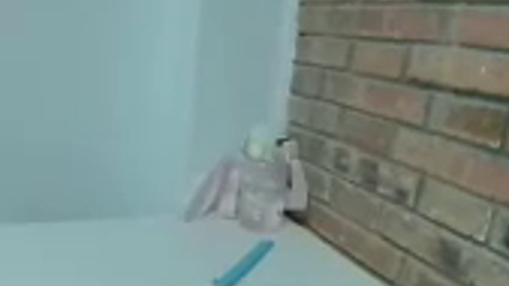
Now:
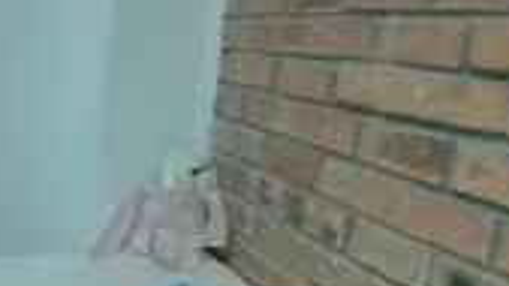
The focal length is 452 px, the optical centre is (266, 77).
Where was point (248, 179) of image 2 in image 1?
[325, 148]
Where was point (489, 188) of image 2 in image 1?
out of view
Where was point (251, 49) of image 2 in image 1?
[327, 33]
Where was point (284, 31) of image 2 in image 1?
[358, 16]
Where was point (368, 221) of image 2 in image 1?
[437, 182]
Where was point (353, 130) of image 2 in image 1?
[424, 104]
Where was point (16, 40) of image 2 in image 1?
[111, 27]
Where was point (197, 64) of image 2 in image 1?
[275, 47]
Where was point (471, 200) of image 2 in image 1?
out of view
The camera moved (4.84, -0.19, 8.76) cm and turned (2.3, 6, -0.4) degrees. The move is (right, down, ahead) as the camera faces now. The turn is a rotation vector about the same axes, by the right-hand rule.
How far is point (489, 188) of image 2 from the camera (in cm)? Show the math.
Match in image 1: out of view, so can't triangulate
Depth by eye ≈ 38.7 cm
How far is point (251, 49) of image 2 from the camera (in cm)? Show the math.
Match in image 1: (327, 33)
Lens distortion: small
Corrected for the turn = (327, 33) rotated by (-2.3, -6, 0.4) degrees = (279, 52)
Disparity in x = 279 − 251 = 28 px
Pixels from centre = 279 − 266 = 13 px
Depth = (focal length × move right − pixels from centre × move ahead) / disparity = (452 × 4.84 − 13 × 8.76) / 28 = (2187.68 − 113.88) / 28 = 2073.8 / 28 = 74.1 cm
